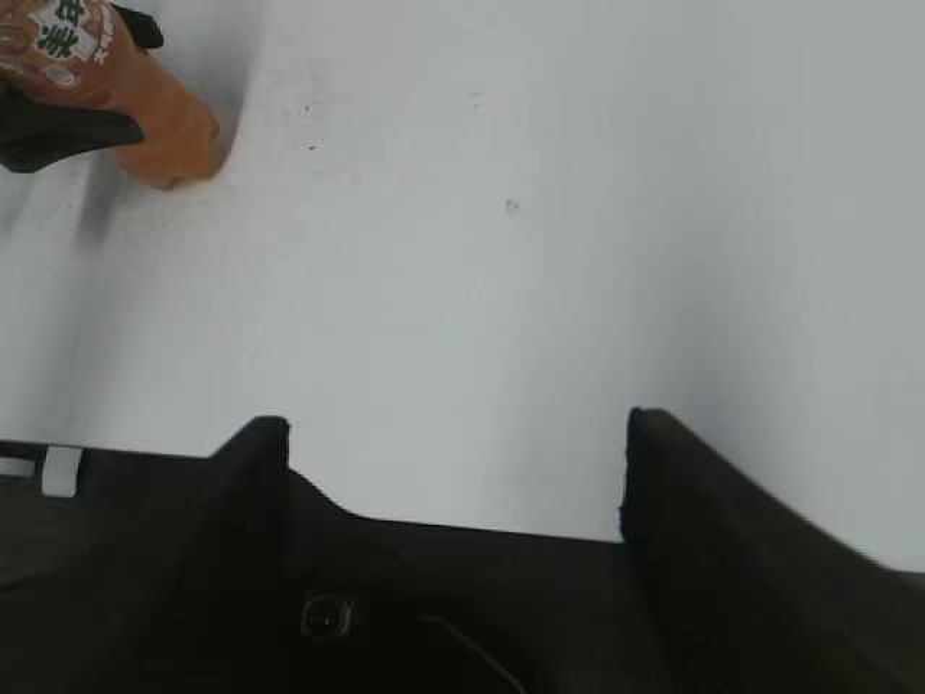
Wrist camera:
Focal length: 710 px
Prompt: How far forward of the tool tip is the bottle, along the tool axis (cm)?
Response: Still 24.0 cm.

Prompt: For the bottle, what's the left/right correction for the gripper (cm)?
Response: Close to 16.7 cm to the left.

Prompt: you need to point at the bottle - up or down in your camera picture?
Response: Direction: up.

